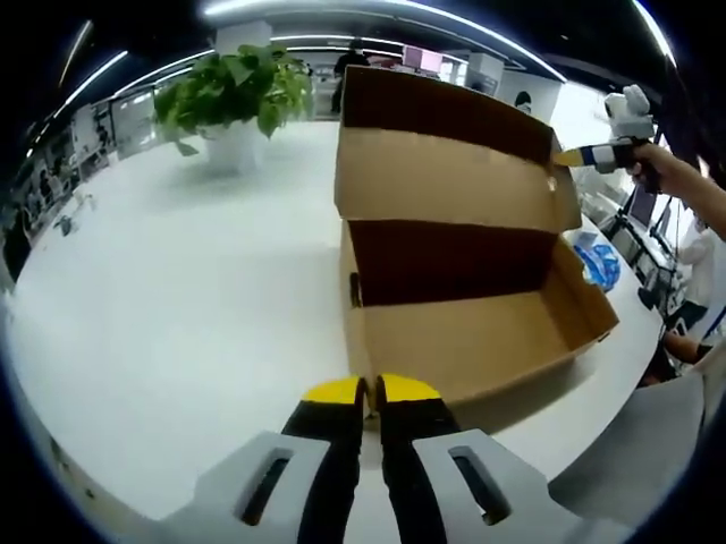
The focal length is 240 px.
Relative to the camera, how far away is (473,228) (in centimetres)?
22.6

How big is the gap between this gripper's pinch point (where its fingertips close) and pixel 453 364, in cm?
11.1

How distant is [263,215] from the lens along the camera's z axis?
0.341m

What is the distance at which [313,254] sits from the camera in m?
0.295

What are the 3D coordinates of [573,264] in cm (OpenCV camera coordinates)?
(26.2, -0.7, 23.0)

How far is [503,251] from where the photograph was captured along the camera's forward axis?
0.812ft

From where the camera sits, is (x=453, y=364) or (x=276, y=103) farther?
(x=276, y=103)

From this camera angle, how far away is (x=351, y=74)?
0.596 feet

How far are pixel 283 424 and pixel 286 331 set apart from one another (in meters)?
0.090

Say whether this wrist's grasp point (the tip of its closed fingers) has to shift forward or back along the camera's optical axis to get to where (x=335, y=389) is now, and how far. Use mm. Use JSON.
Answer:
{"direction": "back", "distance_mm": 32}

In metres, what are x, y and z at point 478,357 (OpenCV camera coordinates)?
(0.101, 0.084, 0.203)

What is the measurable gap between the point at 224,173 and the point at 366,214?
444 mm

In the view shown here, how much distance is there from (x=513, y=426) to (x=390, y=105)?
35.0 centimetres

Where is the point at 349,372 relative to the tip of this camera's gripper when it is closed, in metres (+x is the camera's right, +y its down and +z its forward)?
(-0.017, 0.039, 0.072)

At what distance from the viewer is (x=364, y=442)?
152mm

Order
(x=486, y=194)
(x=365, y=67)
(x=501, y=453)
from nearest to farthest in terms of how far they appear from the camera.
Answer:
1. (x=501, y=453)
2. (x=365, y=67)
3. (x=486, y=194)

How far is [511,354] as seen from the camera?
0.678ft

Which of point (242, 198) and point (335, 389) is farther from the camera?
point (242, 198)

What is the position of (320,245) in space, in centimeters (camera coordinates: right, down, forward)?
(-6.8, -3.2, 30.9)

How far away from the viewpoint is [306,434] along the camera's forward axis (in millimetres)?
62

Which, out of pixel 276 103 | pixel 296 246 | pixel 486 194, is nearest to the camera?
pixel 486 194

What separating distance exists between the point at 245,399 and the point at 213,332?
0.258 feet

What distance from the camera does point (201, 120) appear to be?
0.966 feet

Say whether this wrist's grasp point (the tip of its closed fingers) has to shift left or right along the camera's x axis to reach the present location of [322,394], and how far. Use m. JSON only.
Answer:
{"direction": "left", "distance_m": 0.018}

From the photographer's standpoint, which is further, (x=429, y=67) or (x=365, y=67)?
(x=429, y=67)

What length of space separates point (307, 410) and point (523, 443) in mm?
220

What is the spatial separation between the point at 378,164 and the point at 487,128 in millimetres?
153
